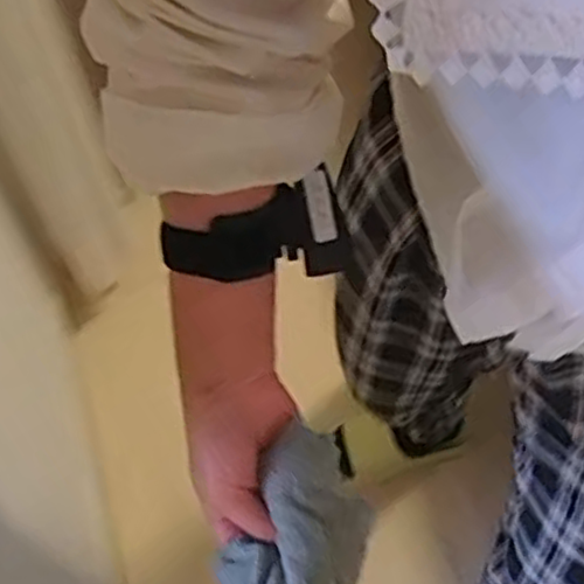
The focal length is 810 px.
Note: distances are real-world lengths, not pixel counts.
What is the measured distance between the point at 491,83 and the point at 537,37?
1.6 centimetres

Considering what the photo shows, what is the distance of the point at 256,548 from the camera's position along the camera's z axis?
1.394 ft

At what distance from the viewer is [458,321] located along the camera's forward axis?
45.7 centimetres

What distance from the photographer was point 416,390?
2.439 ft

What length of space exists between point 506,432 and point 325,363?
11.54 inches

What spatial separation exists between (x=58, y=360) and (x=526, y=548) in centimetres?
72.8

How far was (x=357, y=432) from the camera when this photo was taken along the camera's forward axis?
1197 millimetres

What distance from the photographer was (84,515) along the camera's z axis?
1.133 meters

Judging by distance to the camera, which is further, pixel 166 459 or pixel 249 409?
pixel 166 459

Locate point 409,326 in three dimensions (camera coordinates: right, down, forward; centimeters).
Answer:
(9.2, 2.7, 63.2)

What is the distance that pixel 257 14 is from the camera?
13.55 inches

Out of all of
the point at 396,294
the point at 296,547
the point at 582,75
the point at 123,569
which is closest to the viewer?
the point at 582,75

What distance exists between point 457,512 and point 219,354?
850 mm

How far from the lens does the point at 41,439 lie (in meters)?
1.120

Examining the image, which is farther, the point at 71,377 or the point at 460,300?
the point at 71,377

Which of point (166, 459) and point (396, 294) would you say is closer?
point (396, 294)

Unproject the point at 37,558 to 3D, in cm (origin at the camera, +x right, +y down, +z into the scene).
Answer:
(-34.2, 36.0, 107.6)

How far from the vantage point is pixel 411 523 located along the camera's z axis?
1.170m

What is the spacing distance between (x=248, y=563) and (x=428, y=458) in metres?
0.811

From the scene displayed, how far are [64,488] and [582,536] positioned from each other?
0.748 meters

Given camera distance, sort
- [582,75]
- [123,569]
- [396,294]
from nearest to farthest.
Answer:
[582,75], [396,294], [123,569]

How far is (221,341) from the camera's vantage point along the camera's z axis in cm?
43.1

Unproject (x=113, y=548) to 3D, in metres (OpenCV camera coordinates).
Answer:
(-0.254, 0.366, 1.141)
